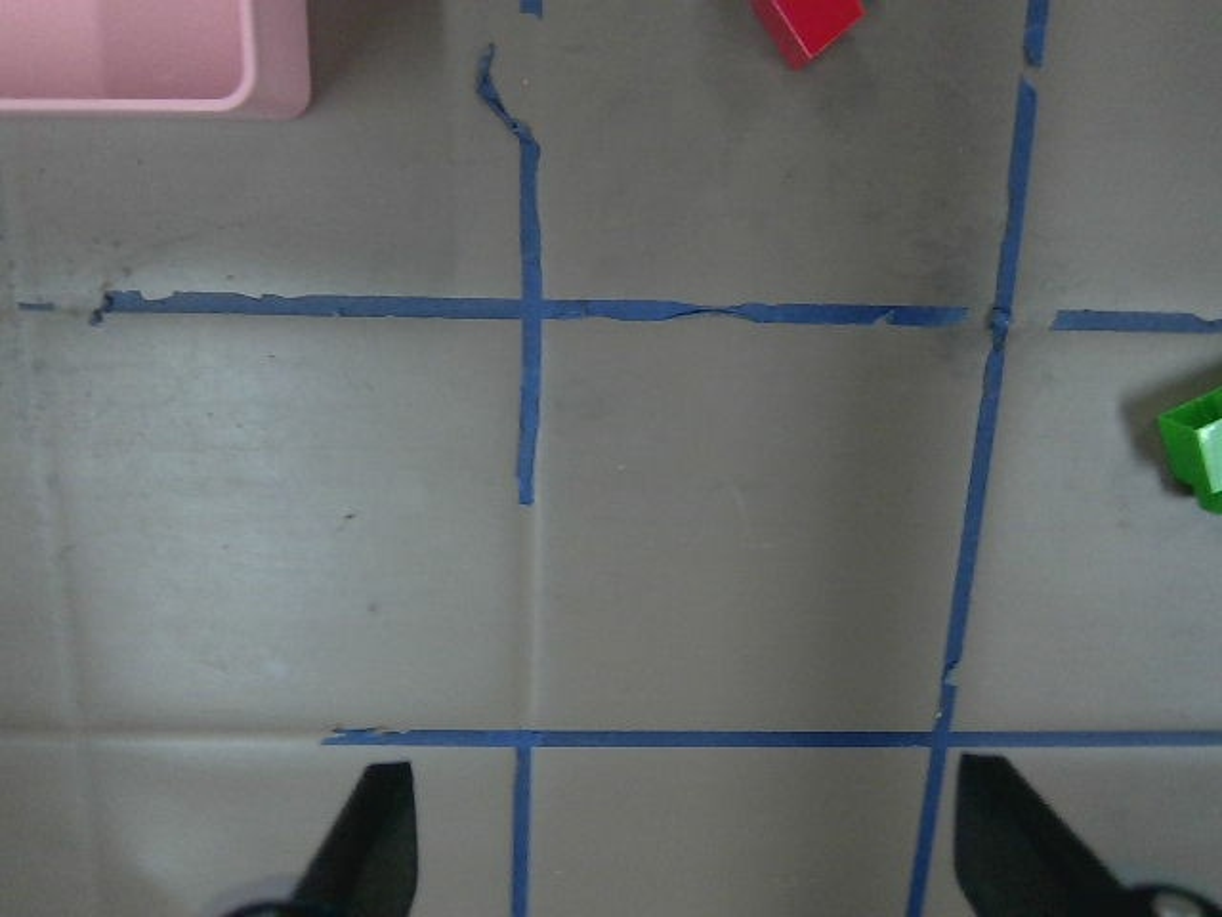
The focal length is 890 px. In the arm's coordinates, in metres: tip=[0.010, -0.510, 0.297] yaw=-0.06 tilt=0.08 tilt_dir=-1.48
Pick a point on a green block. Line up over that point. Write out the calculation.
Green block: pixel (1190, 428)
Going straight down, the gripper lands at: (631, 456)
Offset right in the picture: about 0.279 m
Offset up in the picture: about 0.012 m
Picture right, in the arm's axes = (cos(yaw), sin(yaw)) = (cos(-0.06), sin(-0.06)) = (0.998, -0.060)
Picture up, in the arm's axes = (-sin(yaw), cos(yaw)) = (0.060, 0.998)
Move = offset right * picture right + offset up * picture up = 0.279 * (0.998, -0.060) + 0.012 * (0.060, 0.998) = (0.279, -0.005) m
Goal = tip + move = (0.010, -0.510) + (0.279, -0.005) = (0.289, -0.515) m
Distance to move = sqrt(0.279^2 + (-0.005)^2) = 0.279 m
Lined up already (within 0.02 m)? 0.279 >= 0.02, so no
